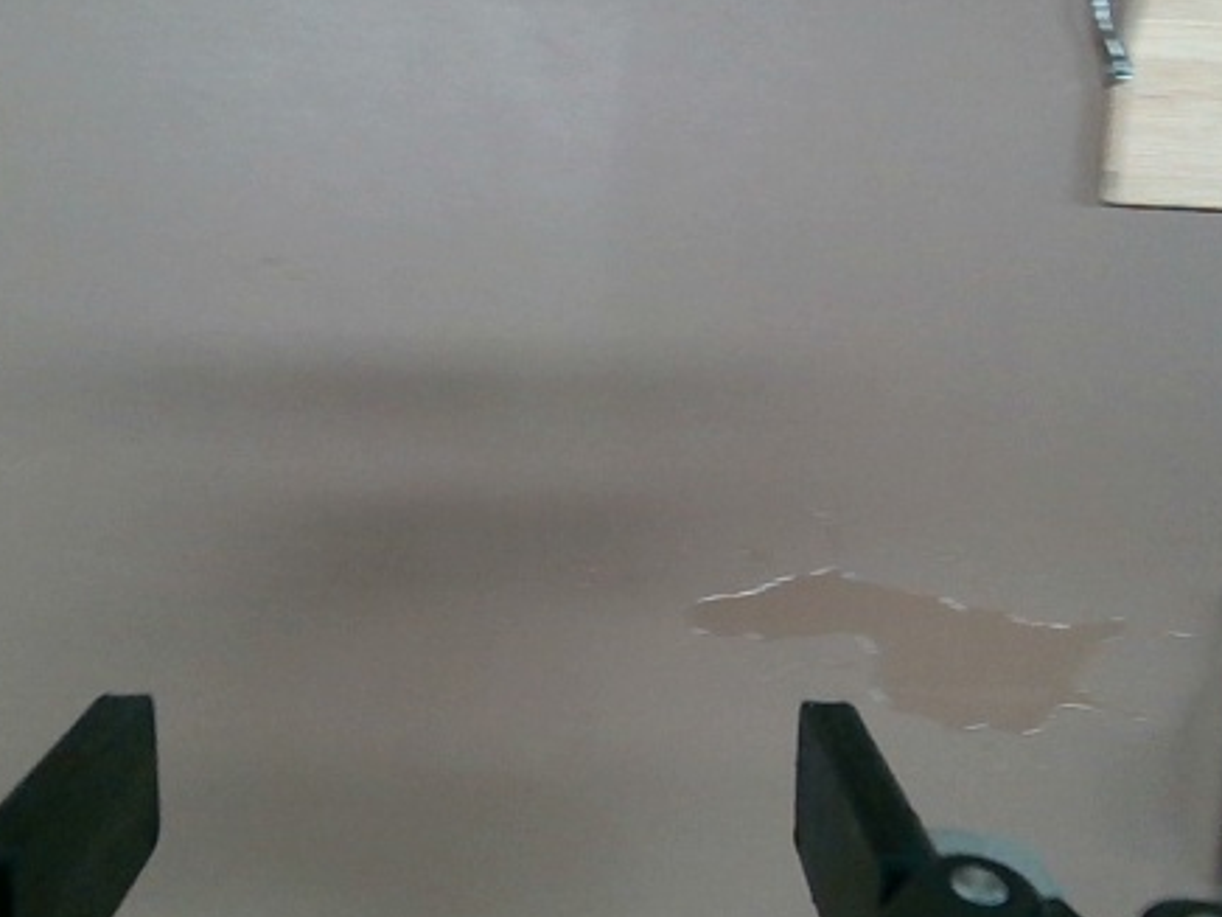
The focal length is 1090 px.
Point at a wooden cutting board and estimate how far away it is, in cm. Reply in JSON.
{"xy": [1192, 136], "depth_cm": 54.9}
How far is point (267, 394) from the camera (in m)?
0.534
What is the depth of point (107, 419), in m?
0.529
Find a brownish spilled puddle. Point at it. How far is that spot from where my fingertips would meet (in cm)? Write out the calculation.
Where the fingertips would meet: at (481, 726), depth ~ 16.4 cm
Brownish spilled puddle: at (962, 666), depth ~ 58.3 cm
Forward = object depth - fingertip depth = 58.3 - 16.4 = 41.9 cm
Right of the fingertips ~ 23.3 cm
Down from the fingertips ~ 12.7 cm
Straight-line distance = sqrt(forward**2 + right**2 + down**2) = sqrt(41.9**2 + 23.3**2 + 12.7**2) = 49.6 cm
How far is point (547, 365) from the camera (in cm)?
54.4
